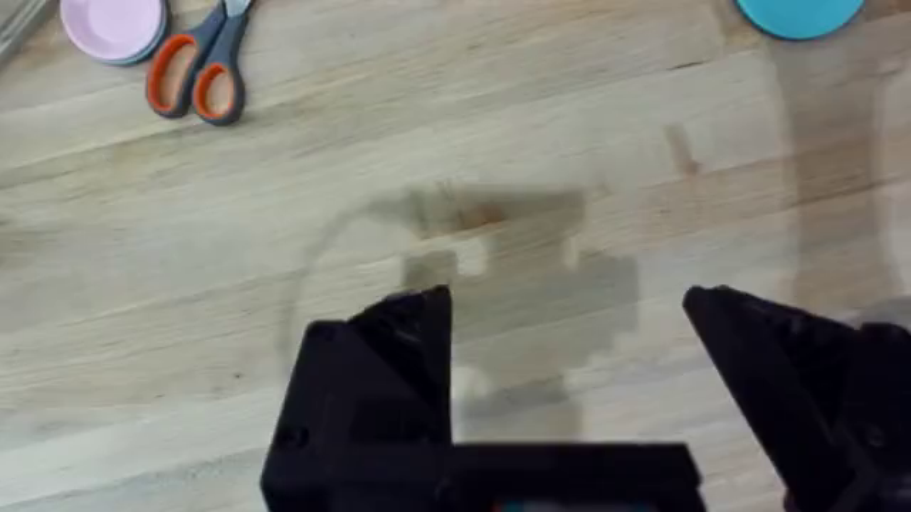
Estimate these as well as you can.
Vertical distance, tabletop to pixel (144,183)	0 centimeters
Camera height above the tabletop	43 centimeters
